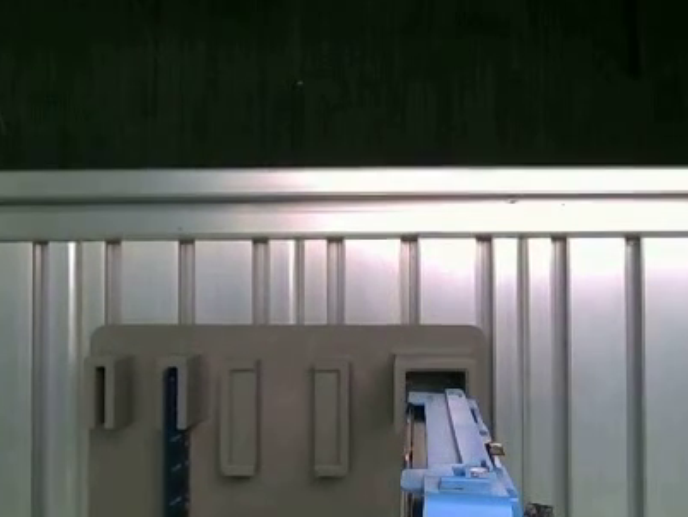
**From the camera's point of view, is pixel (613, 12) or pixel (673, 416) farther away? Format: JSON**
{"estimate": "pixel (613, 12)"}

**How far back from the lens is pixel (639, 178)? In cm, please. Format: JSON**
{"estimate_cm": 34.5}

**Any idea how far pixel (639, 178) is from pixel (613, 12)? In cm, please. Format: JSON**
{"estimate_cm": 93.5}

**Pixel (384, 84) — depth? In cm, please. Format: JSON**
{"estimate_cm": 117.5}

**Estimate the camera's range to pixel (555, 113). In cm, please. Format: JSON**
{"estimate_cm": 114.1}

**How far does the camera sit from pixel (380, 151)? In cm, please. Format: JSON**
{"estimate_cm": 117.0}

**Can you tell how far pixel (438, 59) is from the camera? In cm, please. Format: JSON**
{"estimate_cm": 116.6}

